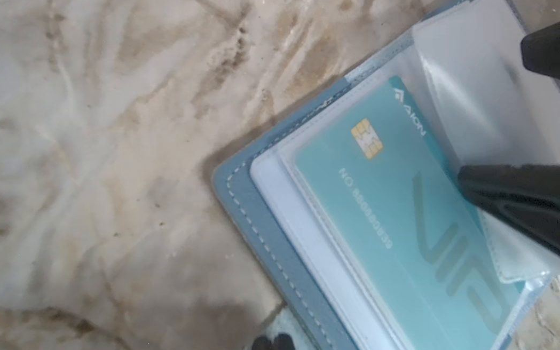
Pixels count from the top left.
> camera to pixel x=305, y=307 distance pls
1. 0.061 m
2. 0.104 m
2.
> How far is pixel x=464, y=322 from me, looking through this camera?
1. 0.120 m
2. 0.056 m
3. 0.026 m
1.
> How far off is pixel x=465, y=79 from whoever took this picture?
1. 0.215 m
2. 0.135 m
2.
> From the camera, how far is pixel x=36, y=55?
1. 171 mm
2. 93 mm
2.
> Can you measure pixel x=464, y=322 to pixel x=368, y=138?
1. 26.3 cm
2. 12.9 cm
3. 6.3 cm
3.
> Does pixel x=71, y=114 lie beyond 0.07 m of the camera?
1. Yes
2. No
1.
